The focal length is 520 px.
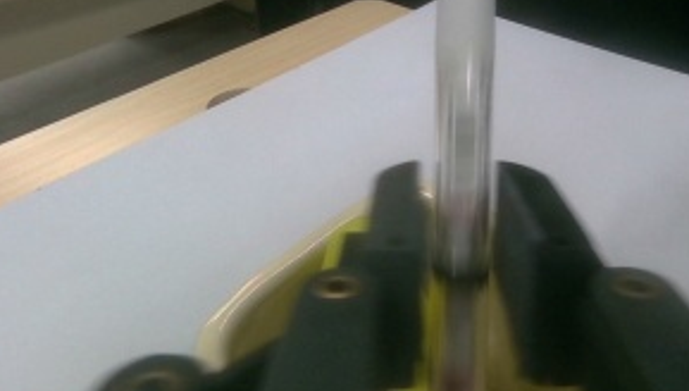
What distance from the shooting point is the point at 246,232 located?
291 millimetres

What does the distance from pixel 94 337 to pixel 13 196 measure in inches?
6.39

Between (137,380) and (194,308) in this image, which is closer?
(137,380)

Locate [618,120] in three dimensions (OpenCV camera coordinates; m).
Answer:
(0.201, -0.055, 0.355)

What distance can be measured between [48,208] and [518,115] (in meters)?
0.304

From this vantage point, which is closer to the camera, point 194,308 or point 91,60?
point 194,308

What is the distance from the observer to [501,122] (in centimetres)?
35.8

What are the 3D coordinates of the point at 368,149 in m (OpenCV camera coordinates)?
(0.017, -0.031, 0.343)

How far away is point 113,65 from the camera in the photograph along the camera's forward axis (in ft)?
6.126

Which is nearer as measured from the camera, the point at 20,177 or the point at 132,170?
the point at 132,170

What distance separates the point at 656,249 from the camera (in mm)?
262

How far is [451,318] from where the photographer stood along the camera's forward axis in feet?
0.296

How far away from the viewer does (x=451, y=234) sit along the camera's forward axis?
88mm

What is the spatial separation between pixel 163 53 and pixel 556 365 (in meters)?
2.035

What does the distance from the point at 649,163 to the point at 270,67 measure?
324mm

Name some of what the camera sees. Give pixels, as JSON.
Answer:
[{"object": "stick", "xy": [463, 67]}]

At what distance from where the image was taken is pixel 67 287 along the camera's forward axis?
269 millimetres

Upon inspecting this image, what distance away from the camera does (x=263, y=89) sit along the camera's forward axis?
40.6 cm
